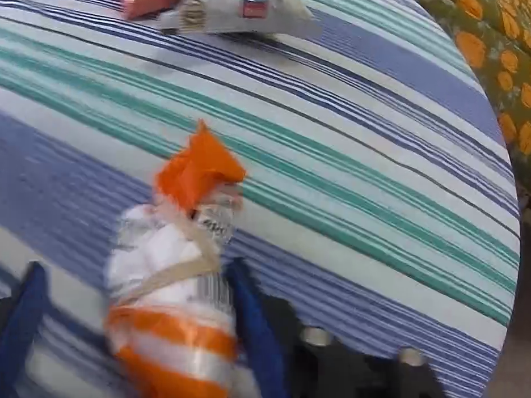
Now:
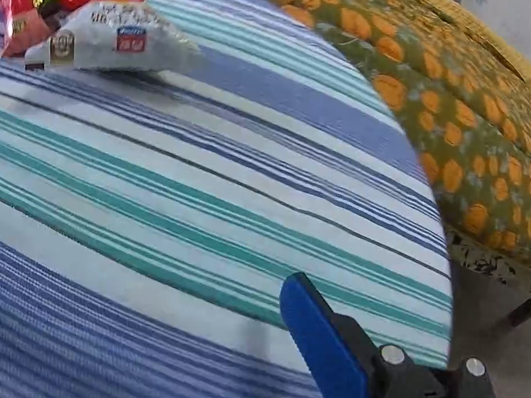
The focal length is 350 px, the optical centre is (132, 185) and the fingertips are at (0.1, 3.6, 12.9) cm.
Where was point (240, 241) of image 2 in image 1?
[358, 190]
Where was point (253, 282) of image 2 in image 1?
[369, 226]
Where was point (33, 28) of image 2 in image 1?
out of view
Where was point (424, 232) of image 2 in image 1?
[500, 192]
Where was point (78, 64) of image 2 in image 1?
[208, 30]
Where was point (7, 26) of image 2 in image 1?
out of view
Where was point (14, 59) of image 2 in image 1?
[136, 22]
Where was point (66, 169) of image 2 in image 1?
[207, 124]
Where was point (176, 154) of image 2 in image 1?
[300, 111]
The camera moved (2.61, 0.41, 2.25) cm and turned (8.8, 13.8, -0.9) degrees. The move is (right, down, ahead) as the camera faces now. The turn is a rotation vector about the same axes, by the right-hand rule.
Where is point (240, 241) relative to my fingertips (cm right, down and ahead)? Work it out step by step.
Same point in image 1: (358, 190)
Lens distortion: too large to triangulate
Depth ≈ 14.3 cm
Right of the camera ≈ 4.6 cm
Down from the camera ≈ 2.4 cm
From the fingertips = (right, down, depth) - fingertips = (4.6, 2.4, 14.3) - (0.1, 3.6, 12.9) = (4.5, -1.2, 1.4) cm
Between the fingers? no
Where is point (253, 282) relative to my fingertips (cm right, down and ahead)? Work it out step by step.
Same point in image 1: (369, 226)
Lens distortion: too large to triangulate
Depth ≈ 13.1 cm
Right of the camera ≈ 4.9 cm
Down from the camera ≈ 3.9 cm
From the fingertips = (right, down, depth) - fingertips = (4.9, 3.9, 13.1) - (0.1, 3.6, 12.9) = (4.8, 0.3, 0.2) cm
Between the fingers? maybe
